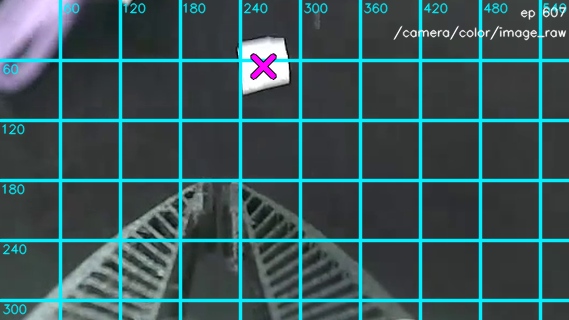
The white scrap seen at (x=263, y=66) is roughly two centimetres across.
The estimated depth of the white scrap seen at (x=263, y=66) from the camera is twenty-two centimetres.
